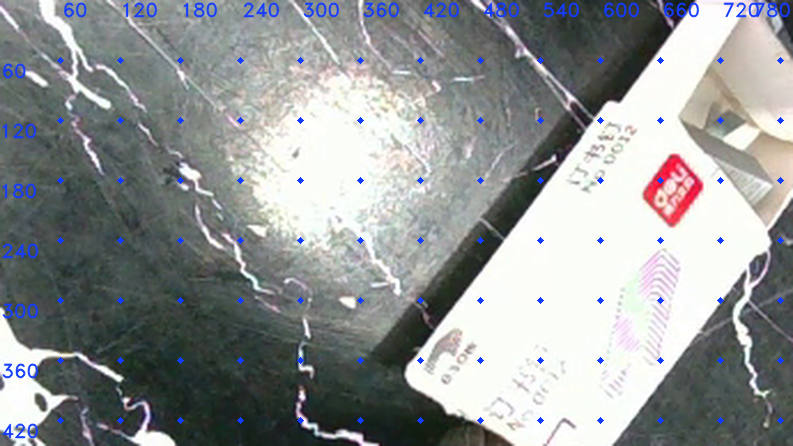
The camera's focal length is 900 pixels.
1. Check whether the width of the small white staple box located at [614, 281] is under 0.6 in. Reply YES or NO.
NO
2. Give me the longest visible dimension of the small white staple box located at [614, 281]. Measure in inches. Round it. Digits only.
3
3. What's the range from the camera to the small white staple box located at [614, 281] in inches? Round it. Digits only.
5
